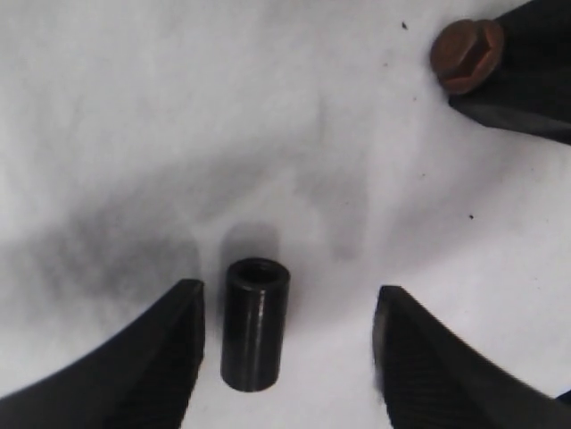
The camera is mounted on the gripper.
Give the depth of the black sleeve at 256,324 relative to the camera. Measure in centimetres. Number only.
11.1
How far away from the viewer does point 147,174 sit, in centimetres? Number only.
10.5
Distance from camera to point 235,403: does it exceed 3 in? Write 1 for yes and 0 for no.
1
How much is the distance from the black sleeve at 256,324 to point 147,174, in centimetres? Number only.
4.6
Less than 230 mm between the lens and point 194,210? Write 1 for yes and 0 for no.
1
